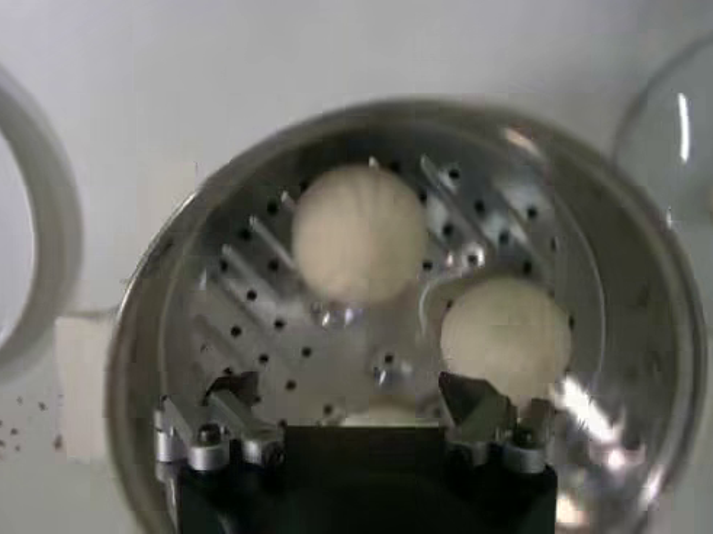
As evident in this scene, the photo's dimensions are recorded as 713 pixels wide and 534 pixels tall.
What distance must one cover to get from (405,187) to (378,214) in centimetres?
3.0

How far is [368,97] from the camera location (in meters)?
0.406

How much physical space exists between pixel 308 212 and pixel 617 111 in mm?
338

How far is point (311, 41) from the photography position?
0.390m

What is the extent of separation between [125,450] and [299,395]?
109 mm

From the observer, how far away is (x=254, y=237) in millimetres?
277

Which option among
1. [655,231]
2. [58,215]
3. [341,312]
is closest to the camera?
[655,231]

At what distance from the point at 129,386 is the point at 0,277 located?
0.257 meters

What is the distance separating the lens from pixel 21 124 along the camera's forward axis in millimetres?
376

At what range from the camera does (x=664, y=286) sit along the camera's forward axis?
247 millimetres

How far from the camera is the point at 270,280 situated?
11.19 inches

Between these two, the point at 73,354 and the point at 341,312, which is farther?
the point at 341,312

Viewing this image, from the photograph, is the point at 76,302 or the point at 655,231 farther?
the point at 76,302

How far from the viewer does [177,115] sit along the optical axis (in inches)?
15.34

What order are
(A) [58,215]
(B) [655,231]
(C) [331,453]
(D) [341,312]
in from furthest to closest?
(A) [58,215]
(D) [341,312]
(B) [655,231]
(C) [331,453]

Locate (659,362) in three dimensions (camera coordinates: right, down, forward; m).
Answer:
(0.166, 0.052, 0.270)

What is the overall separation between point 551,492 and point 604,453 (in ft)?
0.596

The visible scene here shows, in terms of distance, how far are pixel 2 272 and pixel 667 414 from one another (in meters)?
0.495

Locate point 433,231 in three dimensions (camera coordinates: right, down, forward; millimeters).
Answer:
(45, -21, 289)

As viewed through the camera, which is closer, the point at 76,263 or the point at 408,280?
the point at 408,280

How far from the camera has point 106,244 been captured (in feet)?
1.334

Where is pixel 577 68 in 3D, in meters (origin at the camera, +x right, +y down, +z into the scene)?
(0.190, -0.171, 0.422)

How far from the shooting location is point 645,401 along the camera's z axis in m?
0.280
